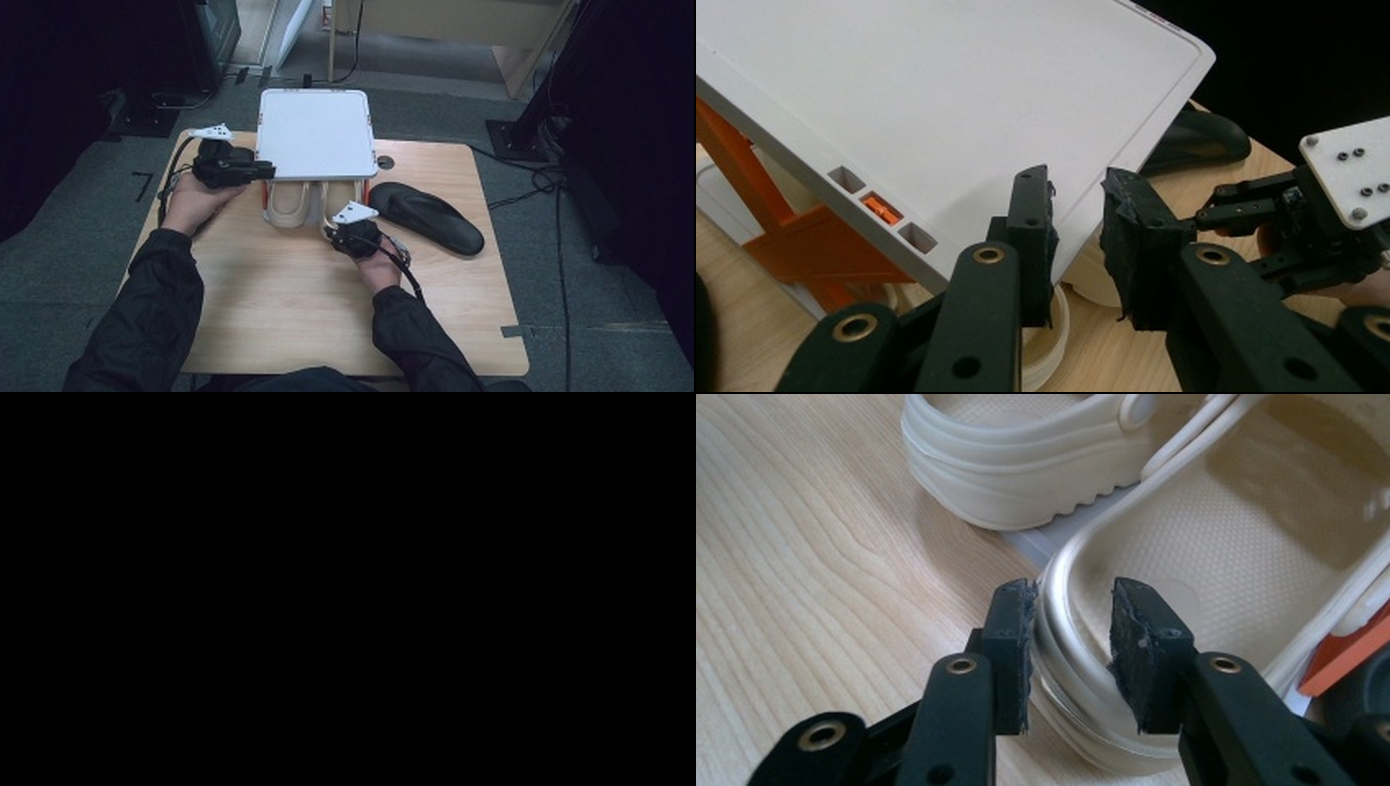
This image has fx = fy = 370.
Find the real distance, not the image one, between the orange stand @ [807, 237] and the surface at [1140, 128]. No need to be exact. 6 inches
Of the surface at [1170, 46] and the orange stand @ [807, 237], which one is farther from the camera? The surface at [1170, 46]
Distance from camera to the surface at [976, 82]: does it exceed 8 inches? No
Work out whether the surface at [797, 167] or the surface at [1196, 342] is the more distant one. The surface at [797, 167]
